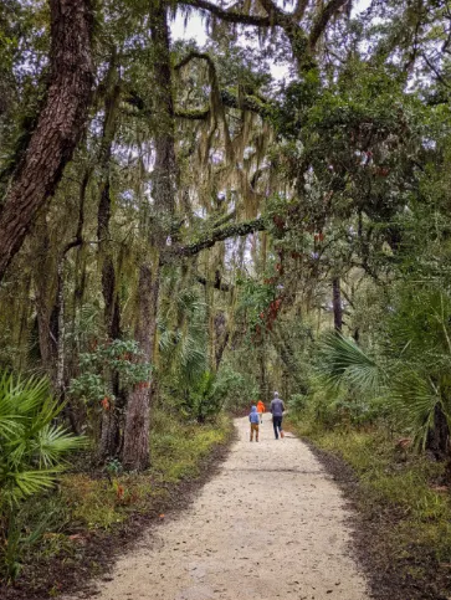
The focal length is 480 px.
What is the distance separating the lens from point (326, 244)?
7.93 meters

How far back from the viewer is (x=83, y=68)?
3531 mm

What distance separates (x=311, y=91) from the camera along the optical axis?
6.54 meters

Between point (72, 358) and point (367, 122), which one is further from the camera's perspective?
point (72, 358)

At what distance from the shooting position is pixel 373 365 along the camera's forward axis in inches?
337

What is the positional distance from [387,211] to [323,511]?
4547 millimetres

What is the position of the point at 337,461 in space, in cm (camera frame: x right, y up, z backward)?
(250, -358, -1085)

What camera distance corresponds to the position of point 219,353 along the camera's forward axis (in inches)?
798

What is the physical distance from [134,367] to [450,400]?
14.4 feet

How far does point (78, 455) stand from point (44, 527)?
3.99 metres

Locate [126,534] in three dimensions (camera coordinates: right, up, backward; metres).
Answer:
(-1.11, -2.62, -5.60)

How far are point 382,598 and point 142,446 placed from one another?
198 inches

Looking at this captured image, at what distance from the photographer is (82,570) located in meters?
4.53

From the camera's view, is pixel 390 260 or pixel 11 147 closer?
pixel 11 147

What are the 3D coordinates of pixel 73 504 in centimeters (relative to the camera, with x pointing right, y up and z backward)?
(-181, -245, -600)

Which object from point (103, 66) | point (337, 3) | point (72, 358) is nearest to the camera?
point (103, 66)

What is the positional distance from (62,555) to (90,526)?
859 mm

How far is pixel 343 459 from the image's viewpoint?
1085cm

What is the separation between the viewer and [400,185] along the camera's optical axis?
7.19m

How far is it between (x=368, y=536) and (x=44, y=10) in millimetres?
7374

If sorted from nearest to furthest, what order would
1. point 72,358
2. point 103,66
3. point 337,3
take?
point 103,66, point 337,3, point 72,358

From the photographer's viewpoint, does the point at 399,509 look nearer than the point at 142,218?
Yes

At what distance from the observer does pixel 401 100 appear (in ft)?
20.2
